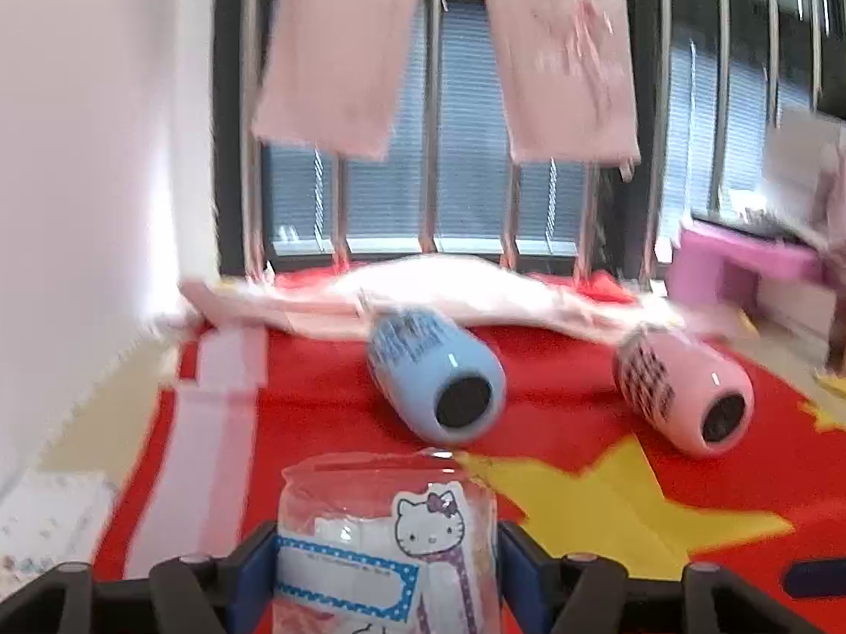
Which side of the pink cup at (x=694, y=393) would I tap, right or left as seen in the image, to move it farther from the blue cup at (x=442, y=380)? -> left
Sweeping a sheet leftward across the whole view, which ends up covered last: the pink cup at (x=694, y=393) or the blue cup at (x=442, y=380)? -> the blue cup
